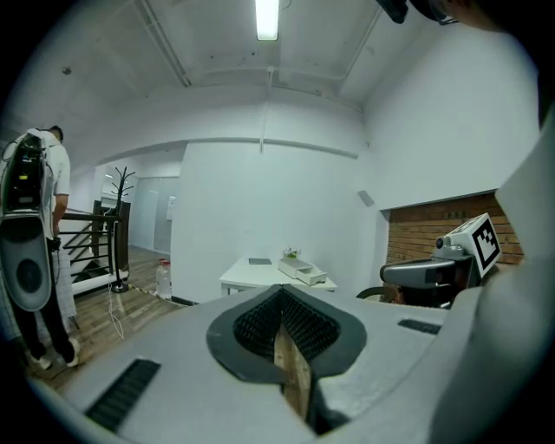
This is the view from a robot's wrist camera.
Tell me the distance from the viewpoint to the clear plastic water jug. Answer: It's about 137.3cm away.
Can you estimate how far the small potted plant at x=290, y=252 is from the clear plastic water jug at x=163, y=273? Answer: About 172.9cm apart.
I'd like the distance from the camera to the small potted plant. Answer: It's about 124.9cm away.
